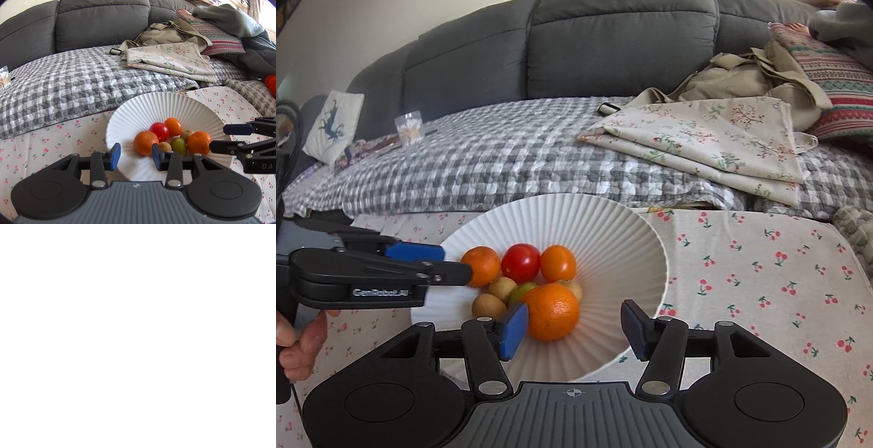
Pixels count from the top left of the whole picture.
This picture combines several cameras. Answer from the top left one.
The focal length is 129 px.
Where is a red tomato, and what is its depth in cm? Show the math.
Location: (159, 130)
Edge pixels: (153, 123), (167, 139)
Span in the image = sqrt((167 - 153)**2 + (139 - 123)**2) = 21 px
Physical span ~ 3.4 cm
Depth = focal length * physical span / span in the image = 129 * 3.4 / 21 = 20.9 cm
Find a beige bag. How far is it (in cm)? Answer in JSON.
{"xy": [168, 34], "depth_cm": 51.2}
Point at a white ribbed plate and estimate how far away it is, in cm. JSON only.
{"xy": [155, 103], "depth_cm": 25.8}
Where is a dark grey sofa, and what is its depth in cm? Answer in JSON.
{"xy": [103, 22], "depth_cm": 55.1}
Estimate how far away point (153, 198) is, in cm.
5.0
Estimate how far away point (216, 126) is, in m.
0.209
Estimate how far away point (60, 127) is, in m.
0.237
